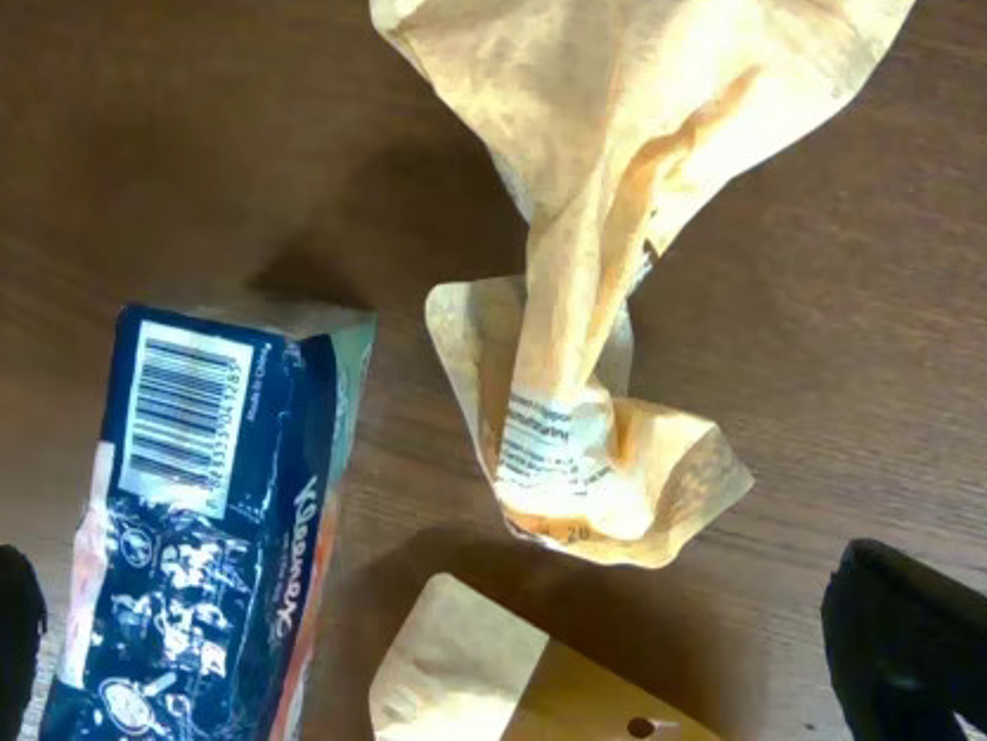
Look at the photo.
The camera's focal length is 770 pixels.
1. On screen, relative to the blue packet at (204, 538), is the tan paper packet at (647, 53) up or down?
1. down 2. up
2
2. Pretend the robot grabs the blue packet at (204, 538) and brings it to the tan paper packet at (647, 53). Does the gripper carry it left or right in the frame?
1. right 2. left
1
